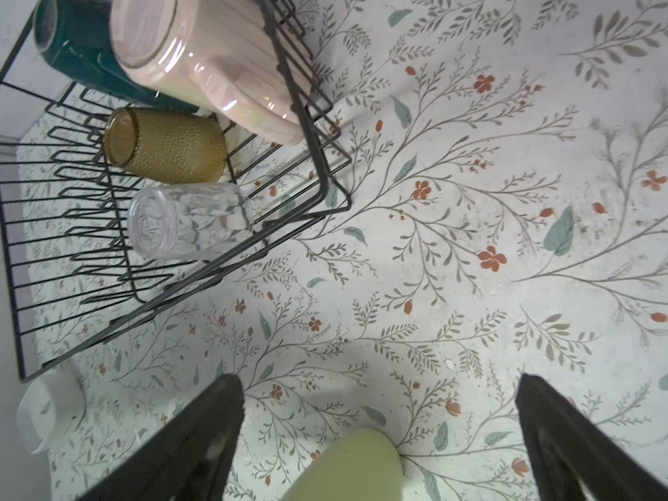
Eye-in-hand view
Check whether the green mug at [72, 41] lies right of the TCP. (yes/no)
no
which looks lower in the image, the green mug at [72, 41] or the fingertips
the fingertips
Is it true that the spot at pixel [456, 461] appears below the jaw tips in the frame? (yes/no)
yes
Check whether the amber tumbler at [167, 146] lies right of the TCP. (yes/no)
no
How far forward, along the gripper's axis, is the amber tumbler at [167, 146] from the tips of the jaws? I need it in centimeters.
21.3 centimeters
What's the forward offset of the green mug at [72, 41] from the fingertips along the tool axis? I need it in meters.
0.228 meters
